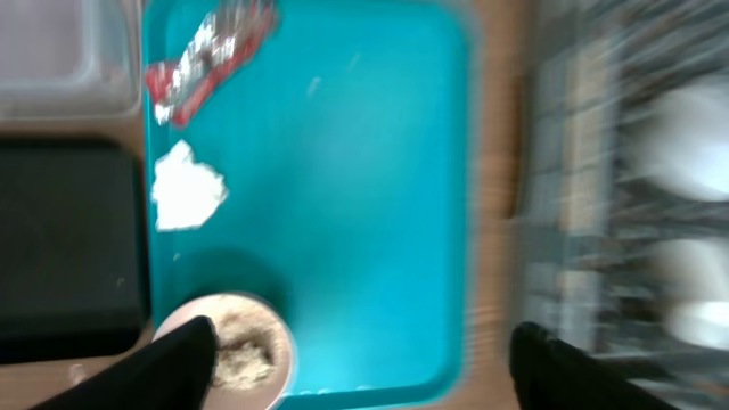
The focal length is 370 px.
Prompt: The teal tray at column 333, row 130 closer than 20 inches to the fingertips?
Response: Yep

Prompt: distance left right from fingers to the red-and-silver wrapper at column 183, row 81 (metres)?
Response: The left-right offset of the red-and-silver wrapper at column 183, row 81 with respect to the end effector is 0.146 metres left.

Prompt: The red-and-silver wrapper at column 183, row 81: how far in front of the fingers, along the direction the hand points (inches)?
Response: For the fingertips to be even with the red-and-silver wrapper at column 183, row 81, the arm must advance 9.4 inches.

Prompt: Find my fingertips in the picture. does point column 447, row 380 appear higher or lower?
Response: Point column 447, row 380 is lower in the picture.

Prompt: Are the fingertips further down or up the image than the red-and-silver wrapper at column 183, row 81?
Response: In the image, the fingertips appear further down.

